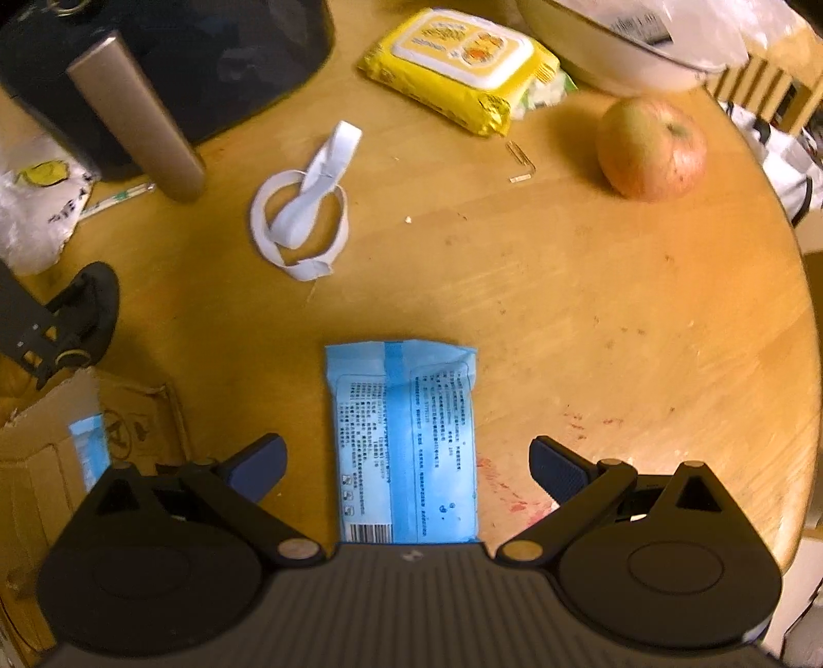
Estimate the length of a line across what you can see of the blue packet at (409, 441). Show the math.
Actual span ≈ 7.2 cm
Opposite edges: (334, 442), (474, 441)
Span in the image = √((474 − 334)² + (442 − 441)²) = 140 px
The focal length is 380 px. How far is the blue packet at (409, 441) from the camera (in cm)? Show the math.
Distance from the camera = focal length × actual span ÷ span in the image = 380 × 7.2 ÷ 140 = 19.5 cm
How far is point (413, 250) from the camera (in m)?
0.222
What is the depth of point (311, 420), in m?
0.207
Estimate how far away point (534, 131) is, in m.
0.235
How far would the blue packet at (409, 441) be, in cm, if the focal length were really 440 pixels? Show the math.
Distance from the camera = focal length × actual span ÷ span in the image = 440 × 7.2 ÷ 140 = 22.6 cm
